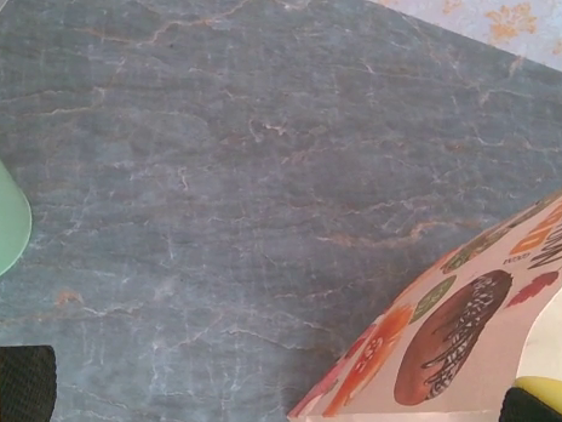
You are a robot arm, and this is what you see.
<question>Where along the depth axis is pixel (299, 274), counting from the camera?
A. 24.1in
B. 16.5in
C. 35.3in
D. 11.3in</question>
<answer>B</answer>
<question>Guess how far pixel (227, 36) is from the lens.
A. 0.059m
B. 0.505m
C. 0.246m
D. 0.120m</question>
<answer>B</answer>
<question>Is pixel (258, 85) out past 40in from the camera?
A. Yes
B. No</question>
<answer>B</answer>
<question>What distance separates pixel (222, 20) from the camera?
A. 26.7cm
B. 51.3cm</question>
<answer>B</answer>
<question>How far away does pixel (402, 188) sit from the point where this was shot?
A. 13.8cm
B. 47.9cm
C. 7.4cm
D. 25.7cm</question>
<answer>B</answer>
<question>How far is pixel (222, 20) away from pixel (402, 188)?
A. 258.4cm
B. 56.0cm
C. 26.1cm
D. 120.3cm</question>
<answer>C</answer>
